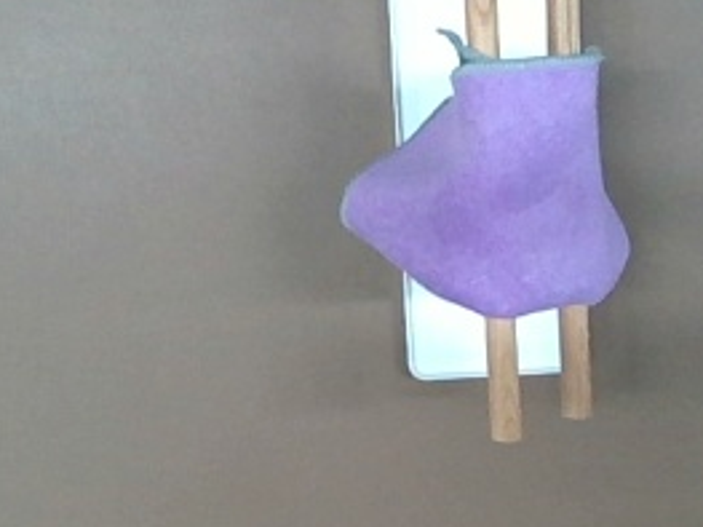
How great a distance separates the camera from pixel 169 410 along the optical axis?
0.627 m

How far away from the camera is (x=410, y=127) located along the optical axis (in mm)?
599

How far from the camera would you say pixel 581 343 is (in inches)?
20.37

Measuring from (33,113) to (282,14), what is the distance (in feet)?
0.515

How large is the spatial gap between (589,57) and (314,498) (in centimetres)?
31.6

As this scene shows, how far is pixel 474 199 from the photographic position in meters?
0.468

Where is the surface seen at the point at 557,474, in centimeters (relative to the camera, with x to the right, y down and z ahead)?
(12.4, 12.8, 63.1)

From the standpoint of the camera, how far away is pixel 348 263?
2.015ft

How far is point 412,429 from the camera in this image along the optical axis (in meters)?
0.627

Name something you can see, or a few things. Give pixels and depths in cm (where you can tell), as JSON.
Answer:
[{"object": "towel", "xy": [490, 209], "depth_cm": 46.8}, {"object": "rack", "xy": [418, 36]}]

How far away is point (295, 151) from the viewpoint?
605mm

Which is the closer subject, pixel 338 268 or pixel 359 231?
pixel 359 231

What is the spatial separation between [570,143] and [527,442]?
224mm

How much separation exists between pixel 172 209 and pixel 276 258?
6.8 centimetres

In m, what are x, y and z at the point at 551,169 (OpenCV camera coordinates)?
(0.091, -0.043, 0.473)

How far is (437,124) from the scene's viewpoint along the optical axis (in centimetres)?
50.8

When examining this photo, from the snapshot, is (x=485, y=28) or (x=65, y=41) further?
(x=65, y=41)

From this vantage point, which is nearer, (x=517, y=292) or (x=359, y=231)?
(x=517, y=292)
